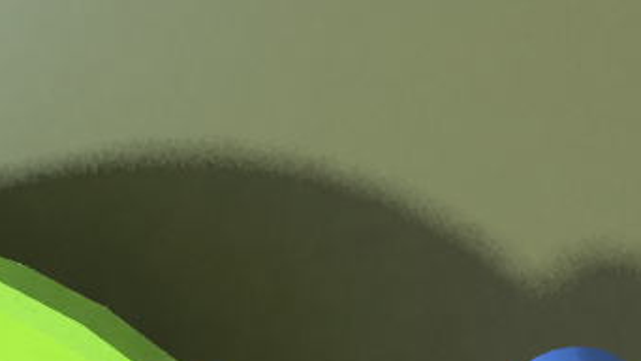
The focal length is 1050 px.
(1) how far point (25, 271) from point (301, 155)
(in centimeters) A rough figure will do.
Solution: About 4 centimeters
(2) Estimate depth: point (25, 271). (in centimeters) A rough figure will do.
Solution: About 11 centimeters
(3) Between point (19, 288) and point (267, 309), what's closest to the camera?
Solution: Point (19, 288)
